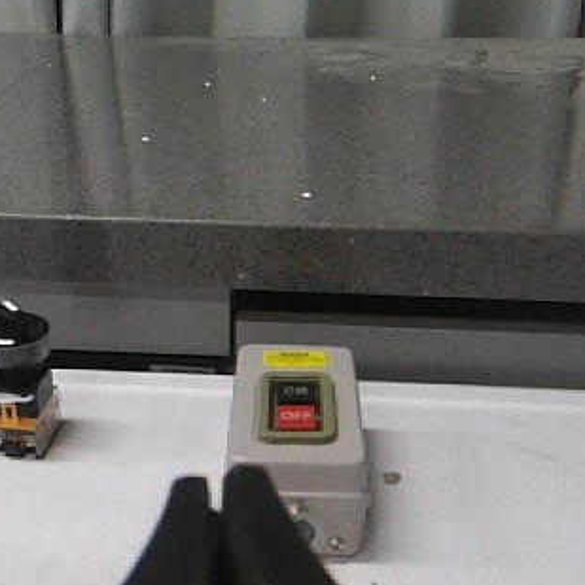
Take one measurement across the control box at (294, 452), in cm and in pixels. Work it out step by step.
Physical size ≈ 5.6 cm
Edge pixels: (228, 452), (366, 452)
Apparent size = 366 - 228 = 138 px
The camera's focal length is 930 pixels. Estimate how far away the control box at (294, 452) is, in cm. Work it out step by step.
Distance from the camera = focal length · physical size / apparent size = 930 · 5.6 / 138 = 37.7 cm
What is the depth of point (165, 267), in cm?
50.3
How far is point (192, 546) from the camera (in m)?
0.09
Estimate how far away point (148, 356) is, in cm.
54.3
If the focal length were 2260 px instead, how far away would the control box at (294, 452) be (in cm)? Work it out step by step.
Distance from the camera = focal length · physical size / apparent size = 2260 · 5.6 / 138 = 91.7 cm
